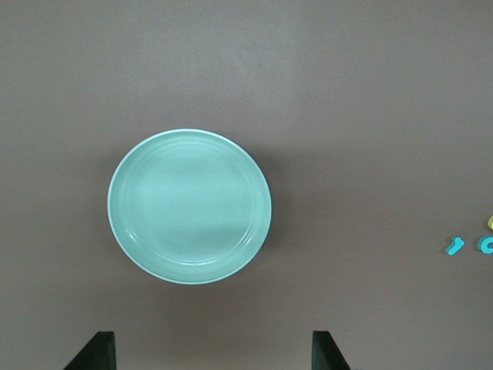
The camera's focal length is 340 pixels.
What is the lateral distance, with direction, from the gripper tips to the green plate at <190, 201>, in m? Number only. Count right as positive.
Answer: -0.05
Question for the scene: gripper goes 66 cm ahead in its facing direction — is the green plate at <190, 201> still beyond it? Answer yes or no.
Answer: No
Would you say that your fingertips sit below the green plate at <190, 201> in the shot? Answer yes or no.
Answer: Yes
